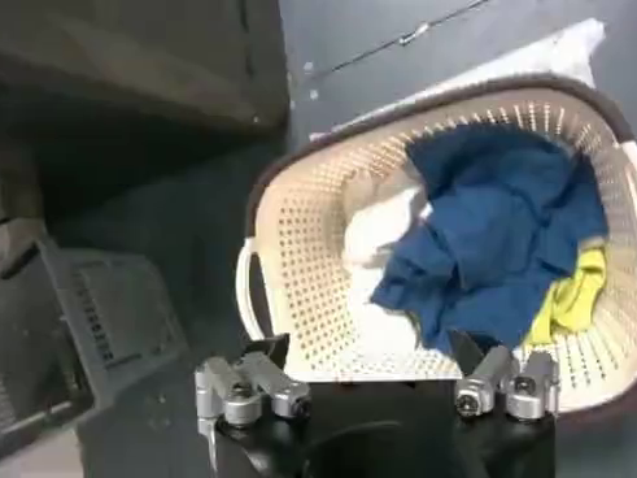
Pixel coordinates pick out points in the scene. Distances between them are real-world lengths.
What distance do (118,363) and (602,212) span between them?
0.536 meters

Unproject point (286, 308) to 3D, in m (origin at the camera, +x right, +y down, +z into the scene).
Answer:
(-0.032, 0.071, 0.444)

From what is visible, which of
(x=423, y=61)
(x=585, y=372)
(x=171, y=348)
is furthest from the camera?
(x=171, y=348)

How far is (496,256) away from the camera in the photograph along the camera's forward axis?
13.87 inches

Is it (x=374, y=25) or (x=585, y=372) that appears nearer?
(x=585, y=372)

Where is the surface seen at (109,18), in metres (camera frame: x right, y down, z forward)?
(-0.158, -0.167, 0.340)

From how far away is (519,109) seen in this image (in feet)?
0.947

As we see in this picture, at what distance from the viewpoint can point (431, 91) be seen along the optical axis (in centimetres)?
44.5

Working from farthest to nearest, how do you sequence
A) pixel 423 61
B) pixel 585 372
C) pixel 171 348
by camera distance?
pixel 171 348, pixel 423 61, pixel 585 372

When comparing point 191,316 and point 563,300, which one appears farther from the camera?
point 191,316

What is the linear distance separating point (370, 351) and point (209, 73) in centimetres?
33.4

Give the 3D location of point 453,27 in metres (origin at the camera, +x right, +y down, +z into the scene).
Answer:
(0.138, -0.215, 0.428)

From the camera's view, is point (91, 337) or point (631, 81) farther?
point (91, 337)

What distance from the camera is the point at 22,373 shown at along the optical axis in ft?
2.322

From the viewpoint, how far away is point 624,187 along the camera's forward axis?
0.262 m

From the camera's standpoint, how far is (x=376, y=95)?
476 millimetres

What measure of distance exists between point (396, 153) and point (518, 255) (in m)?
0.138

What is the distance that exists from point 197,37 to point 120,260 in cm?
33.7

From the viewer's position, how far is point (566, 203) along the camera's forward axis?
0.329 m

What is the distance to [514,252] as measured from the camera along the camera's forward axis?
1.157ft

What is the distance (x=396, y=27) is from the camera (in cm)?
45.9

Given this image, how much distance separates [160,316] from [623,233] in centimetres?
56.6

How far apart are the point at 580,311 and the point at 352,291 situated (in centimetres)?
23.3
